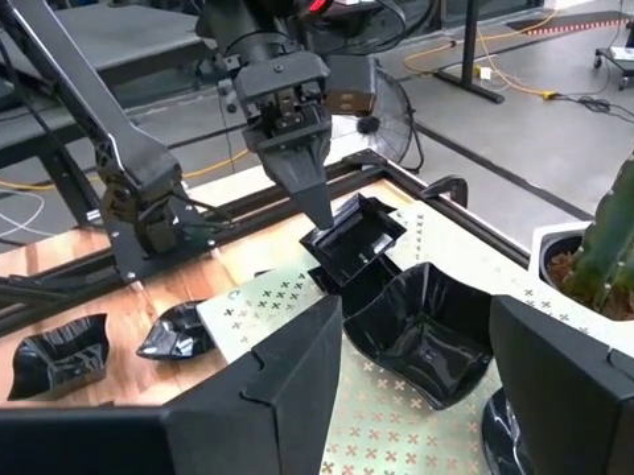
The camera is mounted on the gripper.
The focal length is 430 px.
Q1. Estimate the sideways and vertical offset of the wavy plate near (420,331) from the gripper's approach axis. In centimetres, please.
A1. You'd move 1.6 centimetres right and 10.8 centimetres down.

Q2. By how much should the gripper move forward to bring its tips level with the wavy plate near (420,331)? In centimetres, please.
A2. About 15.6 centimetres along the axis.

